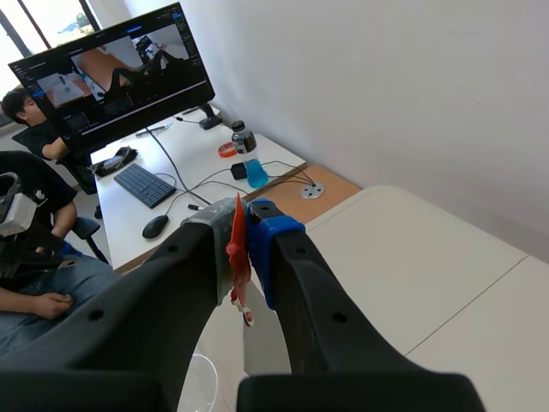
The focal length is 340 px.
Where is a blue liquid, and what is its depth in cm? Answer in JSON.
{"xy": [258, 178], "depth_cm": 111.2}
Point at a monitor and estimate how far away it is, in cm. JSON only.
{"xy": [109, 83], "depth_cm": 122.8}
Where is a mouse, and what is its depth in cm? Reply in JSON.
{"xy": [155, 227], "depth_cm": 105.9}
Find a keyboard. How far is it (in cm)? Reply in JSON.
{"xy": [140, 182], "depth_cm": 133.6}
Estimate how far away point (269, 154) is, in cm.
126.0
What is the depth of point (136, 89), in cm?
127.7
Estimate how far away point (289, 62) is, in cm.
98.2
